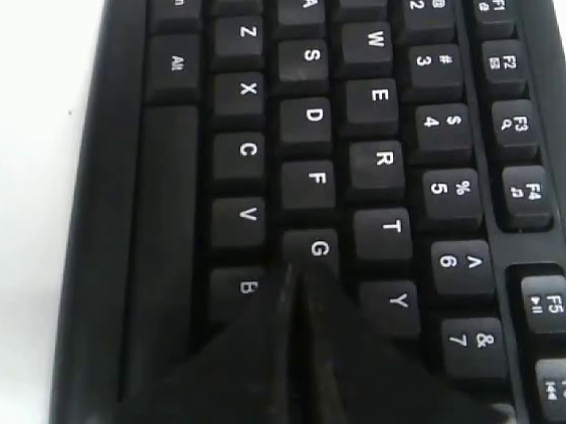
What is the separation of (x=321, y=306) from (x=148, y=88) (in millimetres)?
92

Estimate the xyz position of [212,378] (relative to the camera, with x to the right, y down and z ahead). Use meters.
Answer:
(-0.009, 0.022, 0.067)

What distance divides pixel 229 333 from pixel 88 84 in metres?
0.123

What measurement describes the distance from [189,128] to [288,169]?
0.032m

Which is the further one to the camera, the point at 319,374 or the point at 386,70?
the point at 386,70

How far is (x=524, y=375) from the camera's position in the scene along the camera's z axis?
0.120 m

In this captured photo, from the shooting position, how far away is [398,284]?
12.6cm

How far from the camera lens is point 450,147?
13.4cm

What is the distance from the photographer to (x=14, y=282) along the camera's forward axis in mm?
155

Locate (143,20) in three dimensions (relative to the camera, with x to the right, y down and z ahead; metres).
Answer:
(-0.044, -0.061, 0.156)

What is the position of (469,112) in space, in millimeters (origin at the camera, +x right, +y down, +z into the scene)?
(53, -28, 138)

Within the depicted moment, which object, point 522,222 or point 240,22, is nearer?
point 522,222

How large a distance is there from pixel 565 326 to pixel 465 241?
0.030m

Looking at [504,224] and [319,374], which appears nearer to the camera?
[319,374]

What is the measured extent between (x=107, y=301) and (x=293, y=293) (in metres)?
0.062

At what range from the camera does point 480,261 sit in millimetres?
126

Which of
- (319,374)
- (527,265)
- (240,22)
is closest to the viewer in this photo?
(319,374)

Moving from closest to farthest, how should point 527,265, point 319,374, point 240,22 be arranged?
point 319,374, point 527,265, point 240,22

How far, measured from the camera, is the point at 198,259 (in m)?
0.134

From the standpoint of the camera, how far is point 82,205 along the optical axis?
0.477ft

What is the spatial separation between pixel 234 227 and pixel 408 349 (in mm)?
54

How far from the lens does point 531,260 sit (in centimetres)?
12.8

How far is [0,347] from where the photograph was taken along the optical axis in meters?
0.150
